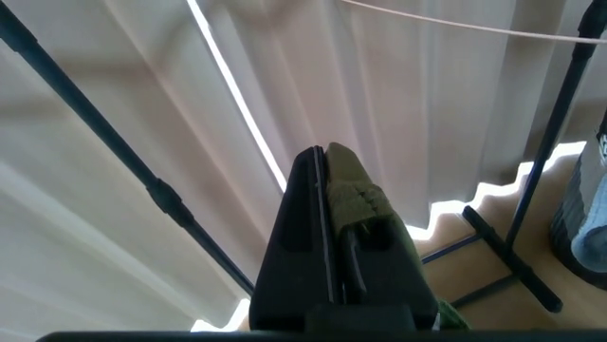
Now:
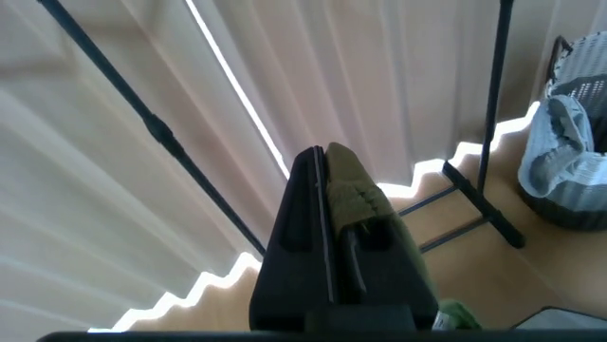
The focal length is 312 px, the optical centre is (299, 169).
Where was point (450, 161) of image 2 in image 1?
[471, 203]
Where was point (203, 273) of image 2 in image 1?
[199, 321]
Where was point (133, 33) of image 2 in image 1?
[138, 72]
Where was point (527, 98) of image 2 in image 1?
[555, 142]
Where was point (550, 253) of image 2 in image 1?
[592, 322]
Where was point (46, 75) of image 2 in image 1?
[29, 119]
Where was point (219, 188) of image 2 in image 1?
[225, 237]
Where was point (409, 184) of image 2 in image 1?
[425, 226]
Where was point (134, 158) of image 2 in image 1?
[130, 207]
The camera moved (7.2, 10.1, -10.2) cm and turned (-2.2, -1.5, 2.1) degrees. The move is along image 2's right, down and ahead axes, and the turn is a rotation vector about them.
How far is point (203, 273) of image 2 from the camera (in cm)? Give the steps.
In image 1: (199, 321)
Lens distortion: small
Without the rotation = (199, 321) rotated by (2.2, 1.5, -2.1) degrees = (215, 309)
Disparity in y = 309 − 273 = 36 px
Pixels from centre = 309 − 169 = 140 px
Depth = (focal length × move down − pixels from centre × move ahead) / disparity = (312 × 10.1 − 140 × (-10.2)) / 36 = (3151.2 − (-1428)) / 36 = 4579.2 / 36 = 127.2 cm
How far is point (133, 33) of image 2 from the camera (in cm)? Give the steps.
In image 1: (138, 72)
Lens distortion: small
Without the rotation = (138, 72) rotated by (2.2, 1.5, -2.1) degrees = (143, 66)
Disparity in y = 66 − 33 = 33 px
Pixels from centre = 66 − 169 = -103 px
Depth = (focal length × move down − pixels from centre × move ahead) / disparity = (312 × 10.1 − (-103) × (-10.2)) / 33 = (3151.2 − 1050.6) / 33 = 2100.6 / 33 = 63.7 cm
